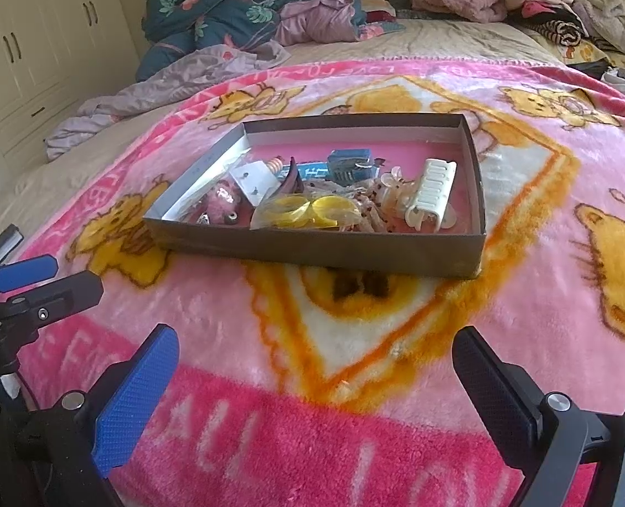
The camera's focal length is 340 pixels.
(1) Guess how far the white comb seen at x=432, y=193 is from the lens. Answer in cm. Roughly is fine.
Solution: Somewhere near 25 centimetres.
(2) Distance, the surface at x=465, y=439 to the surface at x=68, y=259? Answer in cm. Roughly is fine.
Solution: That's roughly 47 centimetres.
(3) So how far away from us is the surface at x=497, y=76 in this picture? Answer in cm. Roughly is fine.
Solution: Estimated at 56 centimetres.
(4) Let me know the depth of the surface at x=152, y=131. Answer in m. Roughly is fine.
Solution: It's 0.64 metres away.
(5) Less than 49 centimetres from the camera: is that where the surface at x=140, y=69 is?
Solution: No
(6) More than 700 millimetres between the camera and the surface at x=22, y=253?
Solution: No
